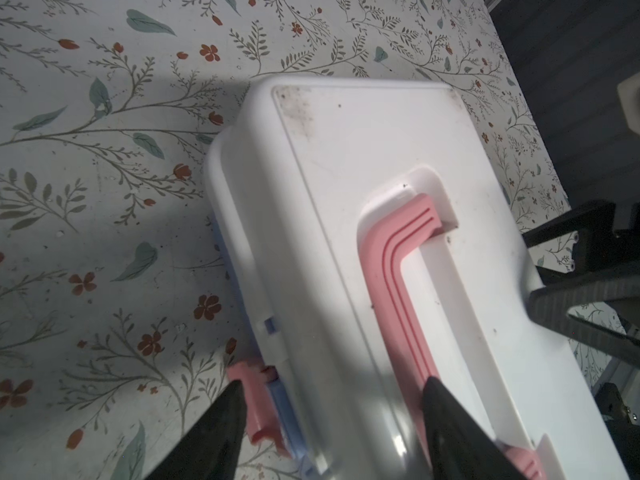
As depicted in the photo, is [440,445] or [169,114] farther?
[169,114]

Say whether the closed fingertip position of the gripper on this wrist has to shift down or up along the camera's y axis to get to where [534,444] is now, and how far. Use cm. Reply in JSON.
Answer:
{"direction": "down", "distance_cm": 3.1}

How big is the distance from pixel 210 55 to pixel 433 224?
0.235 metres

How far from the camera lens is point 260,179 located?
9.9cm

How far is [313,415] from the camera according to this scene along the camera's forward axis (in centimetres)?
11.4

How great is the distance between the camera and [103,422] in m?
0.153

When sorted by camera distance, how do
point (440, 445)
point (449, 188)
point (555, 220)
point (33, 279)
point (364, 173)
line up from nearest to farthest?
1. point (440, 445)
2. point (364, 173)
3. point (449, 188)
4. point (33, 279)
5. point (555, 220)

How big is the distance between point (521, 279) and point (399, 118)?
0.102 m

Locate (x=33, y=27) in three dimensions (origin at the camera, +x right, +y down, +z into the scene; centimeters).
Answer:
(-18.6, -13.0, 18.6)

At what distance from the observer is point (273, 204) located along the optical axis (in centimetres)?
9.6

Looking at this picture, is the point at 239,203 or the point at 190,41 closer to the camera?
the point at 239,203

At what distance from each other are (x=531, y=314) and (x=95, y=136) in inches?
10.98

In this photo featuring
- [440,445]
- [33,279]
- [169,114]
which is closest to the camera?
[440,445]

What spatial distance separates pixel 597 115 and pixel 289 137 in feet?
2.336

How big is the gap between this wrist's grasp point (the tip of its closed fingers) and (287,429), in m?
0.048

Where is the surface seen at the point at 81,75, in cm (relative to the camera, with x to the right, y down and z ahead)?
(-16.1, -10.4, 19.1)

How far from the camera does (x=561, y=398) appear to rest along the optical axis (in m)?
0.128

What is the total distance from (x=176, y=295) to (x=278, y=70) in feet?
0.702

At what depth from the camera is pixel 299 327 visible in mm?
104

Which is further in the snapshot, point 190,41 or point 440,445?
point 190,41

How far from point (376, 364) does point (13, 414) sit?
18.1cm

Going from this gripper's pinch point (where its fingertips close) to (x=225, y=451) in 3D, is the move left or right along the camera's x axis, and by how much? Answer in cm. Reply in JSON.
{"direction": "left", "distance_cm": 3.2}

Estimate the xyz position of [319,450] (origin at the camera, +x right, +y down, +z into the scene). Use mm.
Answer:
(0, 85, 118)

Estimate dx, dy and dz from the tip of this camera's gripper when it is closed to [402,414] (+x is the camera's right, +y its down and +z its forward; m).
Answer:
(0.023, 0.003, -0.006)

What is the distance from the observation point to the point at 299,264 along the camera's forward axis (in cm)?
9.2

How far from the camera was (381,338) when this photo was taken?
91mm

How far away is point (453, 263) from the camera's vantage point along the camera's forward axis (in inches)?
4.59
